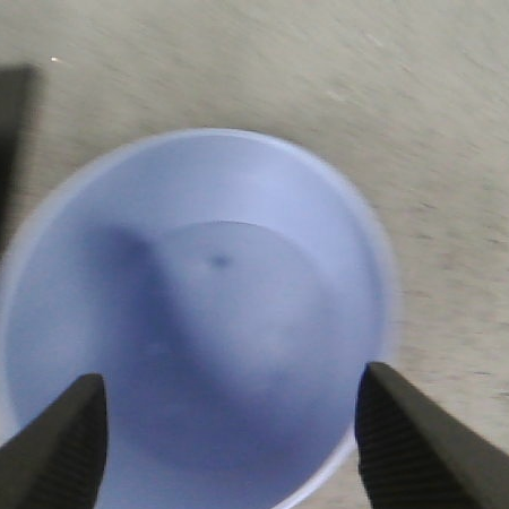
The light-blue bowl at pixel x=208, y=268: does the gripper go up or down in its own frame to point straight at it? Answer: It's down in the gripper's frame.
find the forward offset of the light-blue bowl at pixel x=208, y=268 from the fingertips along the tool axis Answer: 14.9 centimeters forward.
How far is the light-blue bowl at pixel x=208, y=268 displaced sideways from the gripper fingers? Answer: I'd say 1.1 centimeters to the left.
